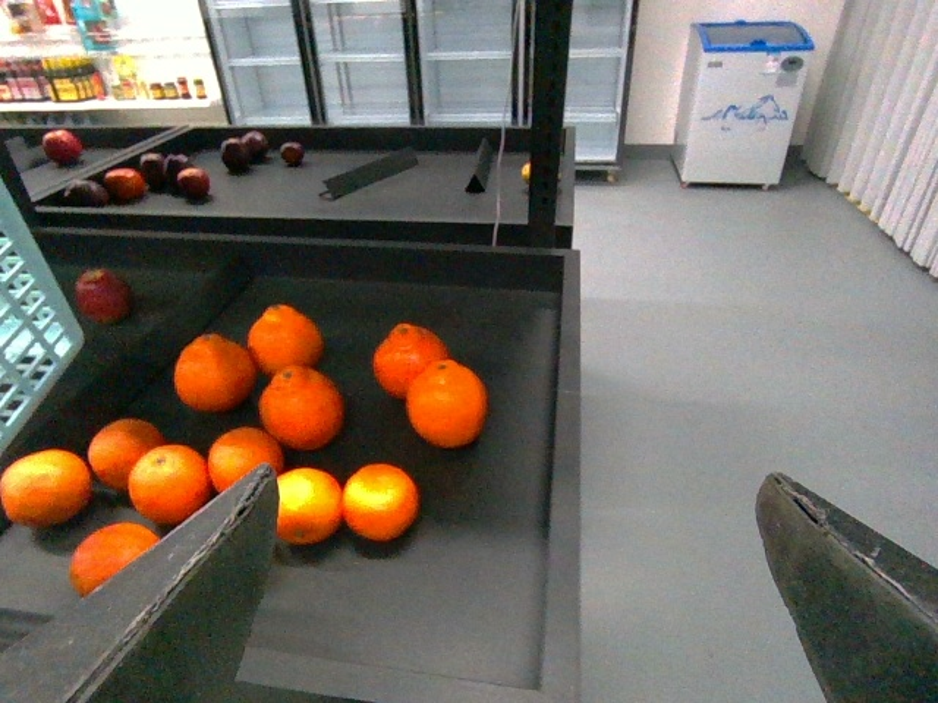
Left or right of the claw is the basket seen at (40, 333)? My answer: left.
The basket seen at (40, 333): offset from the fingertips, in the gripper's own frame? Move the gripper 31.5 cm left, 12.1 cm down and 28.8 cm forward.
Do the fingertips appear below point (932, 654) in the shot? No.
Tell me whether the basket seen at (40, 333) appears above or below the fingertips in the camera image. In the camera image, the basket seen at (40, 333) is above the fingertips.
